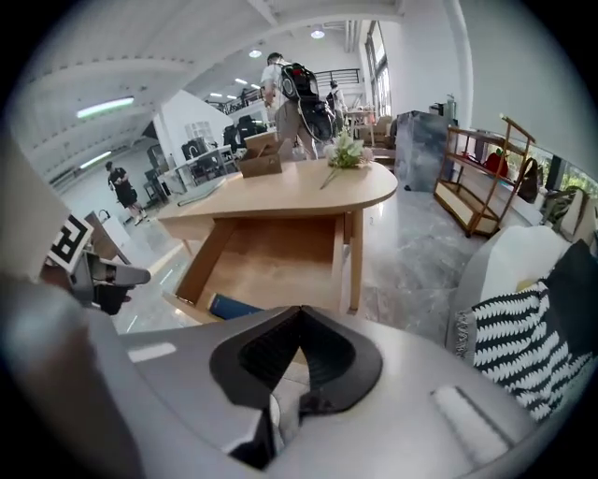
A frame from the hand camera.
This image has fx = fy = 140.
Question: Identify the one closer to the camera: the point at (350, 200) or the point at (243, 119). Reply in plain English.
Answer: Going with the point at (350, 200).

Question: Identify whichever of the point at (249, 168) and the point at (405, 166) lies farther from the camera. Reply in plain English.
Answer: Farther: the point at (405, 166)

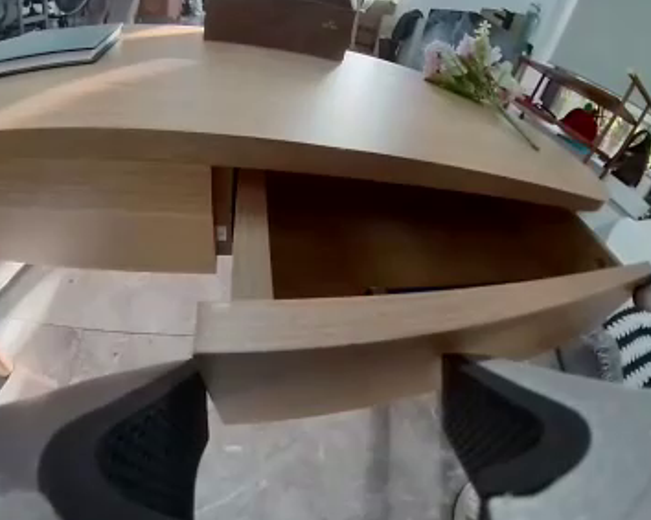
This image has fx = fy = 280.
Question: Identify the one closer to the camera: the point at (295, 166) or the point at (385, 201). Reply in plain English.
Answer: Going with the point at (295, 166).

Question: Identify whichever of the point at (427, 234) and the point at (449, 302) lies farther from the camera. Reply in plain English.
Answer: Farther: the point at (427, 234)

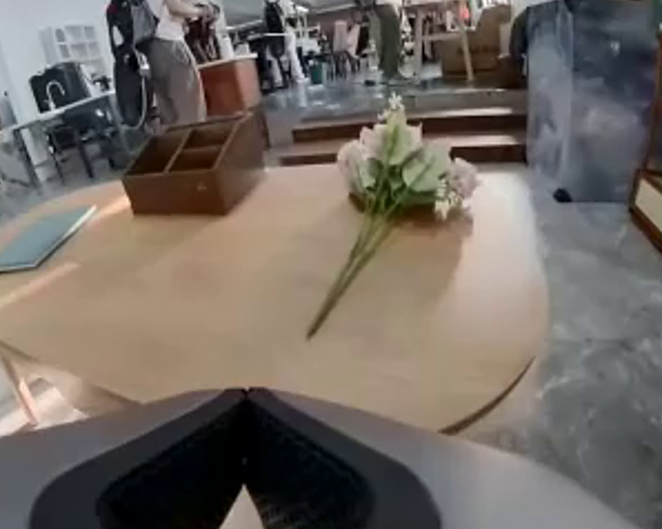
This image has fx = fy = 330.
Question: Identify the one closer to the camera: the point at (196, 363) or the point at (18, 94). Reply in plain English.
Answer: Going with the point at (196, 363).

Question: Identify whichever of the point at (429, 392) and the point at (440, 323) lies farther from the camera. Reply in plain English.
Answer: Farther: the point at (440, 323)

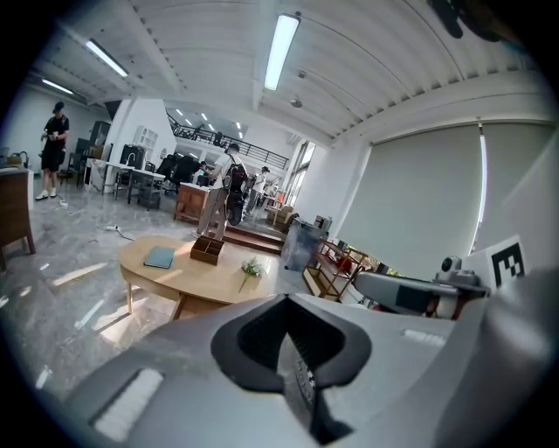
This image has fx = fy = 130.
Question: Identify the one closer to the camera: the point at (251, 221) or the point at (258, 112). Reply in plain English.
Answer: Going with the point at (258, 112).

Question: Identify whichever of the point at (209, 304) and the point at (317, 188) lies farther from the camera. Reply in plain English.
Answer: Farther: the point at (317, 188)

